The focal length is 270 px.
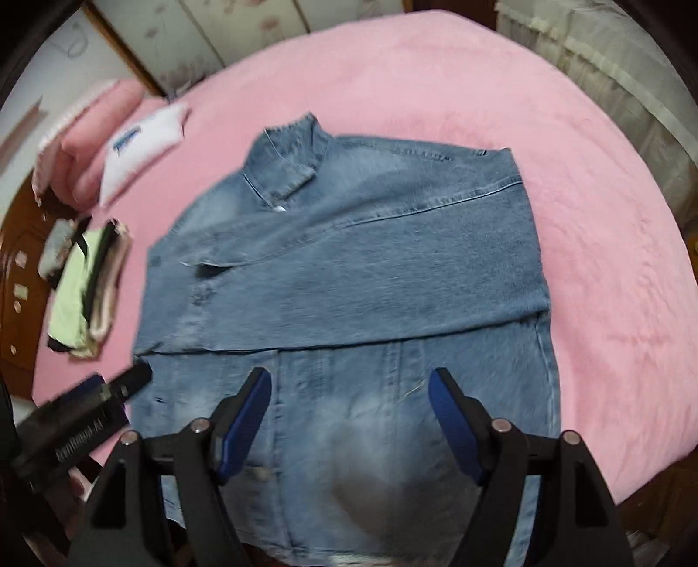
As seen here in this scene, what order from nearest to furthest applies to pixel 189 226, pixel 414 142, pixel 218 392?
pixel 218 392
pixel 414 142
pixel 189 226

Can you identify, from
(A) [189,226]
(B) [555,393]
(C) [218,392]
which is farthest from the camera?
(A) [189,226]

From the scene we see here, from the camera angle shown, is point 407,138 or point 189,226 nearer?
point 407,138

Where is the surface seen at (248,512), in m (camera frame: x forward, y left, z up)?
(0.210, 0.113, -0.235)

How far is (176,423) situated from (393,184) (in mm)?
417

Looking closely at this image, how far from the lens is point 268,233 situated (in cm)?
32.9

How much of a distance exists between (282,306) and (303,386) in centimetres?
9.0

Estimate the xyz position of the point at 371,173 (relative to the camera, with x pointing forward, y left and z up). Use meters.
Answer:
(0.323, -0.026, 0.165)

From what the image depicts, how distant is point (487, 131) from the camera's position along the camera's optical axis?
300mm

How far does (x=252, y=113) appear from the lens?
517 mm

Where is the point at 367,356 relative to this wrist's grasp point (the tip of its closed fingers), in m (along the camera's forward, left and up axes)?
(0.116, -0.014, -0.016)

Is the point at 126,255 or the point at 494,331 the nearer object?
the point at 494,331

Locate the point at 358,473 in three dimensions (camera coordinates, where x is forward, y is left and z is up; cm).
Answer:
(20.7, -0.7, -15.8)

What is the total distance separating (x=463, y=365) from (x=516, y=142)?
320 mm

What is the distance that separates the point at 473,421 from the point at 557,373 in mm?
195

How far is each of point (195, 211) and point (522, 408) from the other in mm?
550

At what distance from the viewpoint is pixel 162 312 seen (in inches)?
13.38

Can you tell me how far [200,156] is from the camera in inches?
20.01

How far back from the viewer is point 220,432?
0.224 ft

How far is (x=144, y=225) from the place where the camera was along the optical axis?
0.475m

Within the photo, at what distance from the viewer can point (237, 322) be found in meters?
0.296

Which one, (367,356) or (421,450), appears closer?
(421,450)

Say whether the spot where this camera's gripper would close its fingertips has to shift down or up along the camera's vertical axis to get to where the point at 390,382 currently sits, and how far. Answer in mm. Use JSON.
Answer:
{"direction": "down", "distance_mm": 38}

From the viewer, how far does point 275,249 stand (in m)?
0.317

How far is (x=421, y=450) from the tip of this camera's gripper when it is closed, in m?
0.132

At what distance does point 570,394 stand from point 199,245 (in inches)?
20.43

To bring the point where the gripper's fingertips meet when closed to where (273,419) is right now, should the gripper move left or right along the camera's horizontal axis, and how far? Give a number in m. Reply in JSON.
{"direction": "left", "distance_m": 0.079}
